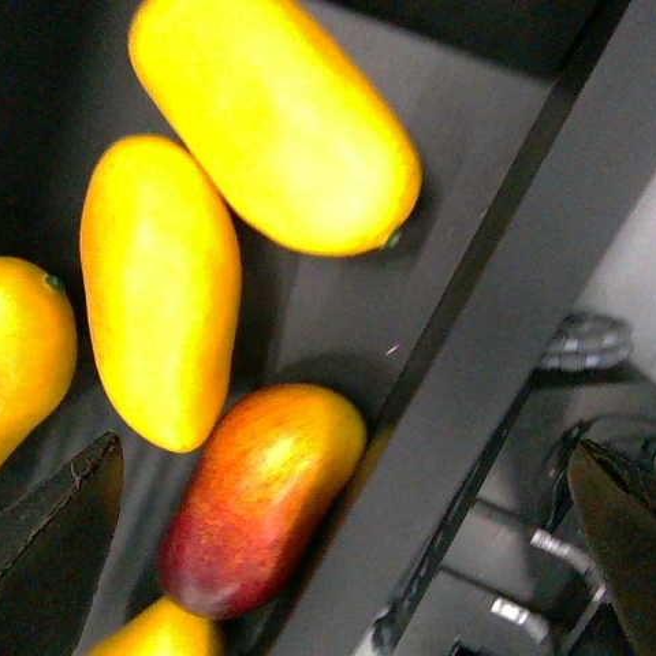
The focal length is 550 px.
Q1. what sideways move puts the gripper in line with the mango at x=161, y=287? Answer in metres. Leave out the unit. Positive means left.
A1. 0.058

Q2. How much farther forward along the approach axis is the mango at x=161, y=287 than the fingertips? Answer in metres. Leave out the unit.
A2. 0.100

